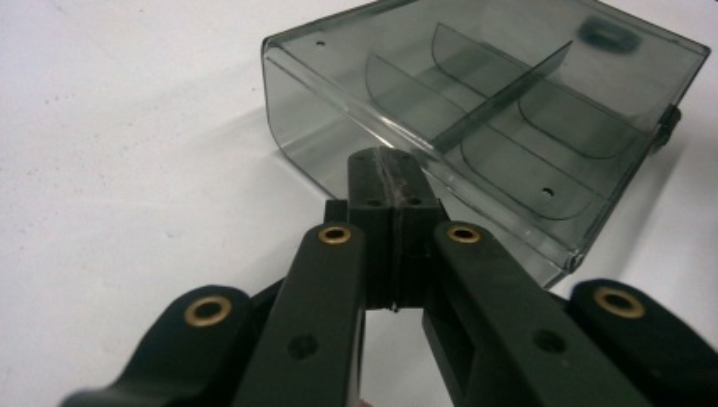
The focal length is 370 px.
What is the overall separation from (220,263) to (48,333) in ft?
0.169

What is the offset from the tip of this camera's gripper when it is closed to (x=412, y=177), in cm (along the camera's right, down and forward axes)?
(0.9, -0.2, -1.4)

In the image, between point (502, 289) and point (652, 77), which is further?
point (652, 77)

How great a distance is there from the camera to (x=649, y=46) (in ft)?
0.658

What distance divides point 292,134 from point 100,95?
101 millimetres

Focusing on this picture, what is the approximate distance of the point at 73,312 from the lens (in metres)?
0.113

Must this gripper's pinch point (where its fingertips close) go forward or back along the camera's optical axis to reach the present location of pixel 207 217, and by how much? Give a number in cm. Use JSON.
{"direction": "forward", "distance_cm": 3.3}

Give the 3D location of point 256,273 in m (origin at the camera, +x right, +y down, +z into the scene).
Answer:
(-0.036, 0.025, 0.129)

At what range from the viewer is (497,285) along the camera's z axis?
0.203ft

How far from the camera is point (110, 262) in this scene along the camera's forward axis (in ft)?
0.408

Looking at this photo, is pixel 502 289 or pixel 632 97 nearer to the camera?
pixel 502 289

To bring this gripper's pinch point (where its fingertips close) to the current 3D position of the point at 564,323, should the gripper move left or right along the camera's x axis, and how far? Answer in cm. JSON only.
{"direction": "right", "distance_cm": 2.6}

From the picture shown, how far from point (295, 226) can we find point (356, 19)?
97mm

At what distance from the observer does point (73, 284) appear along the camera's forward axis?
0.118 meters

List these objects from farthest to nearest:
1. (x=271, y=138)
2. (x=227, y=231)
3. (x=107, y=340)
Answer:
1. (x=271, y=138)
2. (x=227, y=231)
3. (x=107, y=340)

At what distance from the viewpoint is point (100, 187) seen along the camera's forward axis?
14.2cm

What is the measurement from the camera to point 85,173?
14.5cm

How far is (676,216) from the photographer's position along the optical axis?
18.3cm

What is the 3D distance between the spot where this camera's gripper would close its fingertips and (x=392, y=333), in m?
0.051

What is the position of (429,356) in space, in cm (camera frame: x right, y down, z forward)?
(2.3, 5.0, 12.0)

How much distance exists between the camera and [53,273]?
119mm

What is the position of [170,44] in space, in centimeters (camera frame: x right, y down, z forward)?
(-10.8, -9.1, 20.9)

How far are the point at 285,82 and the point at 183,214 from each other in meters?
0.063

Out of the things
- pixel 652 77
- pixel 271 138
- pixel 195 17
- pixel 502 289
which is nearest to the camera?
pixel 502 289

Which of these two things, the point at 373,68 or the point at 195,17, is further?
the point at 195,17

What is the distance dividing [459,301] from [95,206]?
0.138m

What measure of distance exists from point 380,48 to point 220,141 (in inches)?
3.61
